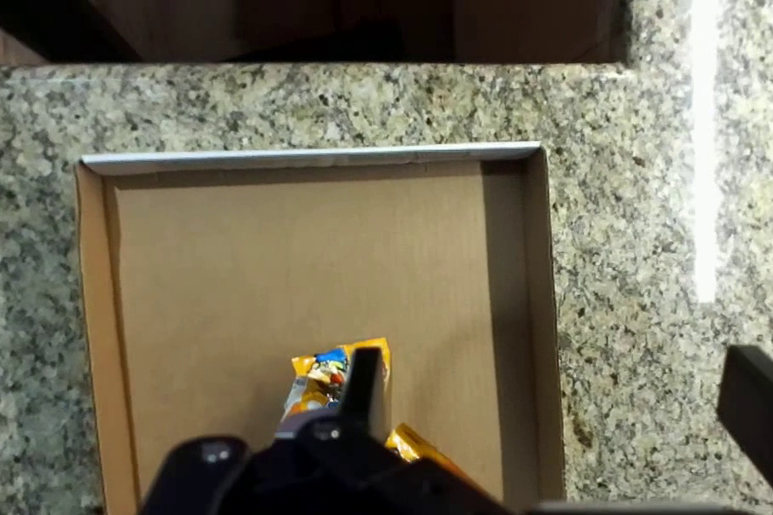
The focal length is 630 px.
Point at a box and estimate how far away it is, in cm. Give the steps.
Pixel: (267, 257)
Endpoints: (89, 354), (554, 327)
Span in the image = sqrt((554 - 89)^2 + (354 - 327)^2) = 466 px
Actual span ≈ 32.7 cm
Distance from the camera = focal length * actual span / span in the image = 630 * 32.7 / 466 = 44.2 cm
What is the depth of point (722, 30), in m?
0.514
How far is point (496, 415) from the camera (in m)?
0.510
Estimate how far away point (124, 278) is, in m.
0.451
